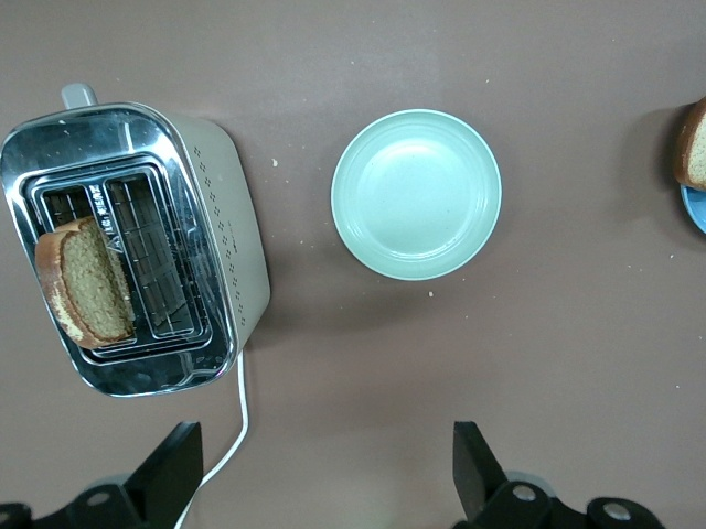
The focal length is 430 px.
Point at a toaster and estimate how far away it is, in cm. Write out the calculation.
Position in the image: (158, 176)
Endpoints: (99, 104), (189, 387)
Span in pixels = sqrt((189 - 99)^2 + (387 - 104)^2) = 297 px
Real span ≈ 24.5 cm
Distance = focal length * real span / span in pixels = 430 * 24.5 / 297 = 35.5 cm
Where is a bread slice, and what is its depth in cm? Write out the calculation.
Position in the image: (82, 278)
Endpoints: (63, 224), (105, 345)
Span in pixels = sqrt((105 - 63)^2 + (345 - 224)^2) = 128 px
Real span ≈ 10.3 cm
Distance = focal length * real span / span in pixels = 430 * 10.3 / 128 = 34.6 cm
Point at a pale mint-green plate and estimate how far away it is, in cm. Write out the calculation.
Position in the image: (417, 190)
Endpoints: (416, 109), (416, 279)
Span in pixels = 279 - 109 = 170 px
Real span ≈ 19.9 cm
Distance = focal length * real span / span in pixels = 430 * 19.9 / 170 = 50.3 cm
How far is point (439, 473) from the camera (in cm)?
62.8
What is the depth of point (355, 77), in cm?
48.8
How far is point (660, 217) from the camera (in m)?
0.533
